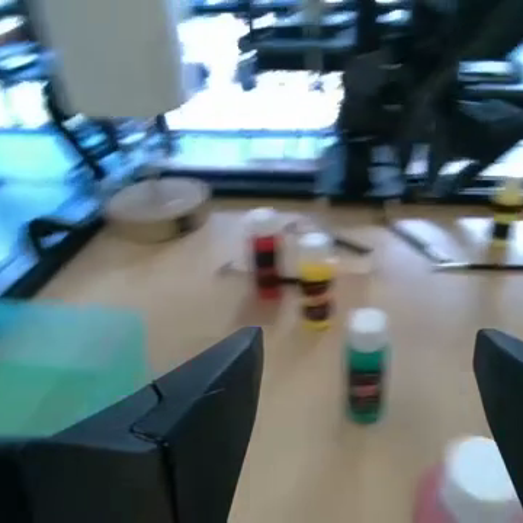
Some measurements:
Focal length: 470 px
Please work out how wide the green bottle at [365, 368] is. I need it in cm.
3.1
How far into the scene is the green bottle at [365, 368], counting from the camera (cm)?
35.4
